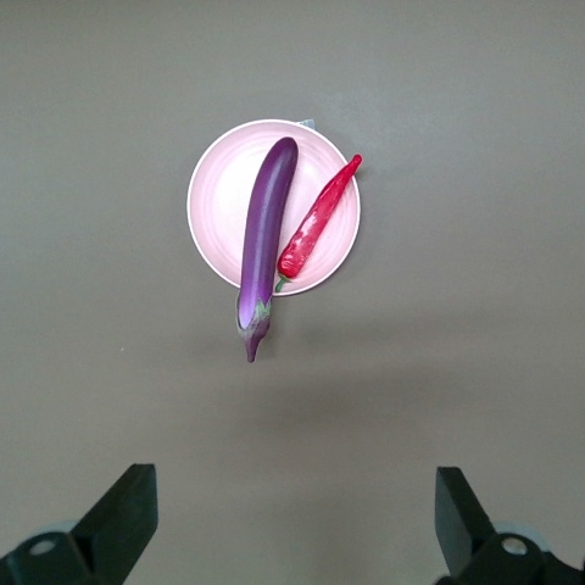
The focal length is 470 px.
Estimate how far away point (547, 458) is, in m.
0.601
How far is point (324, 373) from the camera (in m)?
0.593
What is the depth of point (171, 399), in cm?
60.4
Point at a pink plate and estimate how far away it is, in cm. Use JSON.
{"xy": [228, 167], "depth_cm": 55.3}
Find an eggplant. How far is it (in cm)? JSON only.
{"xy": [277, 171], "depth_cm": 52.1}
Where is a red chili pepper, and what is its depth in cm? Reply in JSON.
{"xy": [295, 255], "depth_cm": 54.1}
